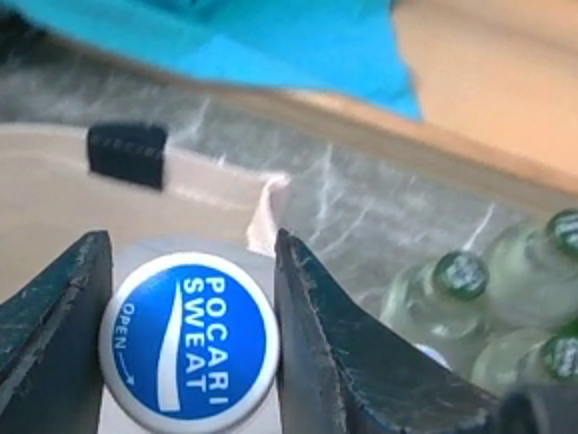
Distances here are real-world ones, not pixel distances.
From the spot at pixel (405, 385), how far is the spot at pixel (133, 221)? Use a full sentence.

As the crow flies, the spot at pixel (405, 385) to the spot at pixel (133, 221) is 34.1 cm.

From the spot at pixel (377, 325), how far is the spot at pixel (325, 9)? Use a full sentence.

As the crow flies, the spot at pixel (377, 325) to the spot at pixel (325, 9) is 60.6 cm.

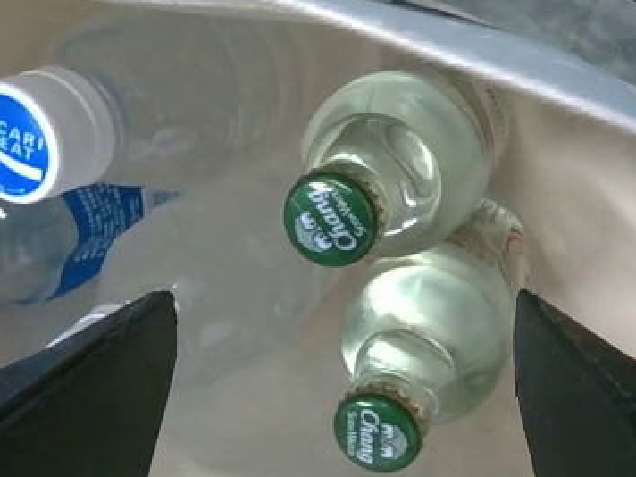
From the spot at pixel (438, 270), how far is the spot at pixel (301, 301)? Use a full sentence.

As the crow flies, the spot at pixel (438, 270) to the spot at pixel (301, 301) is 5.0 cm.

From the spot at pixel (9, 163), how far is the spot at pixel (247, 170)? Use a full sentence.

As the crow flies, the spot at pixel (9, 163) to the spot at pixel (247, 170) is 9.3 cm.

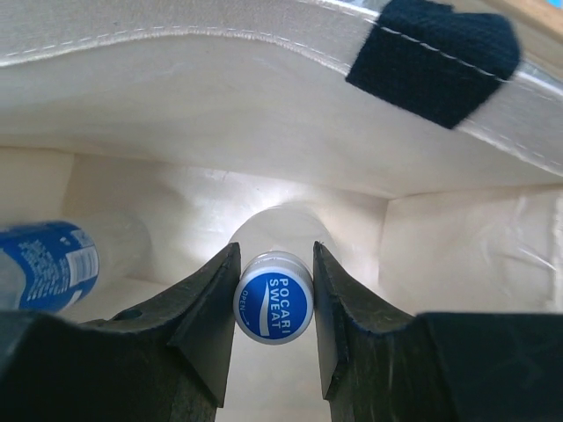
From the spot at pixel (103, 21), how far is the spot at pixel (313, 178)? Use a full sentence.

As the crow flies, the spot at pixel (103, 21) to the spot at pixel (313, 178) is 22.7 cm.

From the spot at pixel (471, 255), how far is the spot at pixel (50, 96)? Use a full sentence.

As the crow flies, the spot at pixel (471, 255) to the spot at pixel (50, 96) is 19.3 cm.

